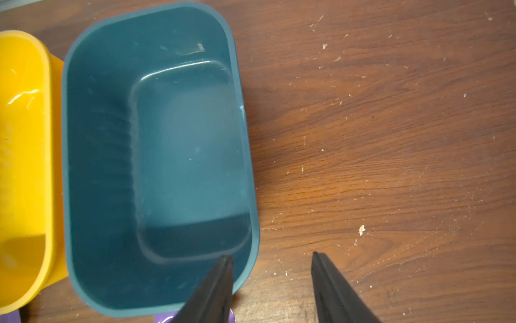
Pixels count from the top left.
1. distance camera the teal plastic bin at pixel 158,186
Approximately 8.5 in.
